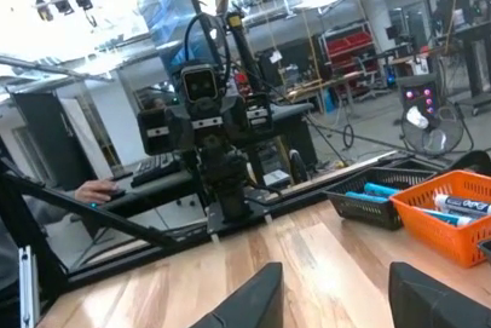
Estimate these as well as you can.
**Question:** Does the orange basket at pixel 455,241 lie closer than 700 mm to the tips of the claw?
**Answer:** Yes

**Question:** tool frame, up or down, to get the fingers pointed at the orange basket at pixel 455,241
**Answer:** Down

